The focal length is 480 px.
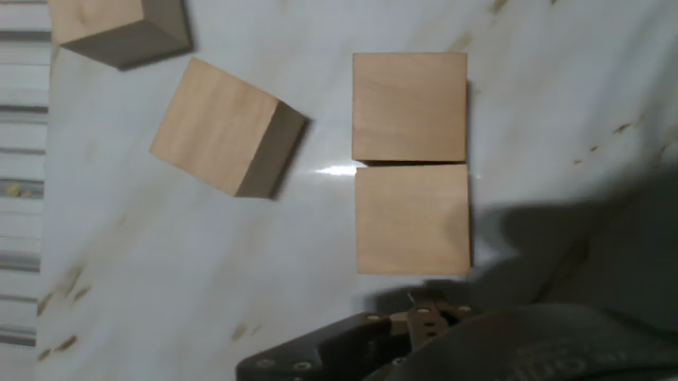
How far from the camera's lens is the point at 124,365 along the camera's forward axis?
0.28m

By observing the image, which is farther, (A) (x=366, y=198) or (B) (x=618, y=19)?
(B) (x=618, y=19)

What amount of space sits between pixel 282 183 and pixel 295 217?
0.80 inches

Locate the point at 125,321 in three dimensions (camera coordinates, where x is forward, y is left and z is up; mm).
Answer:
(282, 129, -75)

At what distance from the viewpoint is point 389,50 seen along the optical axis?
10.26 inches

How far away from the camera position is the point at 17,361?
11.58 inches

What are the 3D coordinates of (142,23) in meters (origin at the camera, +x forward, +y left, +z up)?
(0.231, 0.098, 0.081)

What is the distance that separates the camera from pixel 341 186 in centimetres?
26.4

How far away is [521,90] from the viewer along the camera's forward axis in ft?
0.82

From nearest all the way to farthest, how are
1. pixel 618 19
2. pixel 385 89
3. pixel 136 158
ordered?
pixel 385 89, pixel 618 19, pixel 136 158

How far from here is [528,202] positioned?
0.25 metres

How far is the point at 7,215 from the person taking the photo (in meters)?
0.29

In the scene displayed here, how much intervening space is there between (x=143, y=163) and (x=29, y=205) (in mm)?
79

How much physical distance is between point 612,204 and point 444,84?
113 mm

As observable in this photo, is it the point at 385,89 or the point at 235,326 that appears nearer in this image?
the point at 385,89

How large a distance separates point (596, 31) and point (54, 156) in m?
0.31

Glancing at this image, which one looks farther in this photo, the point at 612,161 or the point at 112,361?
the point at 112,361

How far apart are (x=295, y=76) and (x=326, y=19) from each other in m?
0.04

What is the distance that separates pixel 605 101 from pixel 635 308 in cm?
10.6

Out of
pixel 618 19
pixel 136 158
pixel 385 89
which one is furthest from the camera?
pixel 136 158

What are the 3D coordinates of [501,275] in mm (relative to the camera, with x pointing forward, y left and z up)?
(252, -82, -44)

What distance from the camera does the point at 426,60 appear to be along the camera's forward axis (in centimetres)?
20.9

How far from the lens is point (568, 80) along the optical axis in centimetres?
24.8
